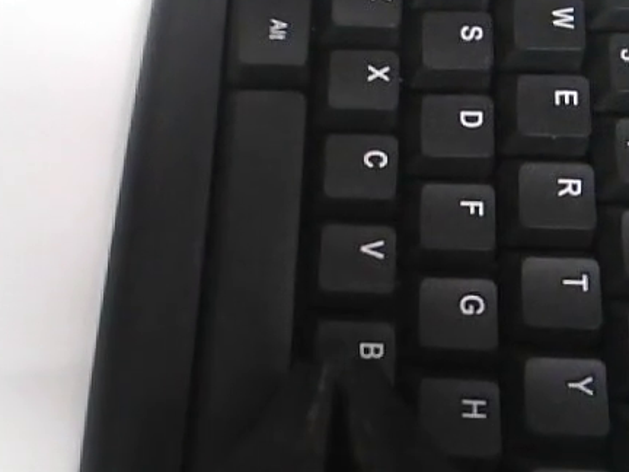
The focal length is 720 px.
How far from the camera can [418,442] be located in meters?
0.087

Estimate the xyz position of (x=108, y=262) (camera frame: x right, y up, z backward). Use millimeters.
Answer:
(-43, -6, -150)

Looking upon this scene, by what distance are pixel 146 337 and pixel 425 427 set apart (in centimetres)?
5.5

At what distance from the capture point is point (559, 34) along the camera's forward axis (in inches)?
5.90

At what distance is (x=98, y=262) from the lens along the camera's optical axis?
157 mm

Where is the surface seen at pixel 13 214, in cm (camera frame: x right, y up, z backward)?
(-6.6, 0.5, -16.1)

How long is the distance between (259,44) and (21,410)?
90mm

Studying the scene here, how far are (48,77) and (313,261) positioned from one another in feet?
0.265

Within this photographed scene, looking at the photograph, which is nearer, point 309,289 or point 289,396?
point 289,396

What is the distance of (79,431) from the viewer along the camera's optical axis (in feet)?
0.482

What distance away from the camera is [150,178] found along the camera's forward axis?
0.149 m

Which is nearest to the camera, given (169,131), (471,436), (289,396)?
(289,396)

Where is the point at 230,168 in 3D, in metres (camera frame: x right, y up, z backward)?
(-0.017, 0.014, -0.145)

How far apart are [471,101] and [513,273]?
0.119ft

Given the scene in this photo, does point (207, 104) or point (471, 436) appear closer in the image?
point (471, 436)

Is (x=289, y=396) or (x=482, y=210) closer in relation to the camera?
(x=289, y=396)

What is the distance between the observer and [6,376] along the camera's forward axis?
5.94 inches

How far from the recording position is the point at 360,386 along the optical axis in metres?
0.103

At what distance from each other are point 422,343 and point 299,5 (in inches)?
2.99

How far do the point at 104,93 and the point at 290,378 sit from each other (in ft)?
0.306

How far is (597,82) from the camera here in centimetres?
14.8

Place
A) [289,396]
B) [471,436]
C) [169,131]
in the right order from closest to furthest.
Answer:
[289,396] < [471,436] < [169,131]

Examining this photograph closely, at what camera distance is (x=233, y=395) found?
132 mm
